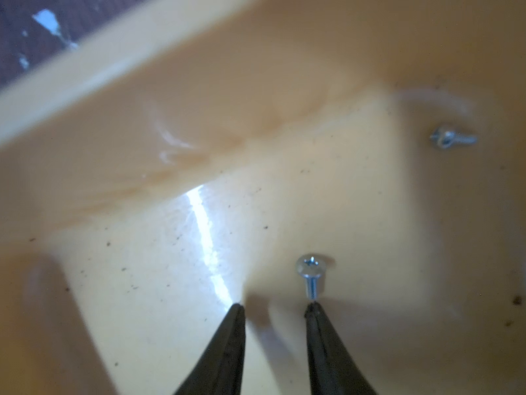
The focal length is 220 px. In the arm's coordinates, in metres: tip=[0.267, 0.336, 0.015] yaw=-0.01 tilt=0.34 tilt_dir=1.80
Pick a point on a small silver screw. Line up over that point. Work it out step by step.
Small silver screw: pixel (310, 268)
Going straight down, the gripper lands at: (274, 311)
Offset right in the picture ≈ 0.016 m
Offset up in the picture ≈ 0.021 m
Picture right, in the arm's axes = (cos(yaw), sin(yaw)) = (cos(-0.01), sin(-0.01)) = (1.000, -0.010)
Picture up, in the arm's axes = (-sin(yaw), cos(yaw)) = (0.010, 1.000)
Move = offset right × picture right + offset up × picture up = 0.016 × (1.000, -0.010) + 0.021 × (0.010, 1.000) = (0.016, 0.021) m
Target = tip + move = (0.267, 0.336) + (0.016, 0.021) = (0.283, 0.357) m
Length of the move = √(0.016² + 0.021²) = 0.026 m
Lined up before moving (within 0.02 m)? 0.026 ≥ 0.02, so no
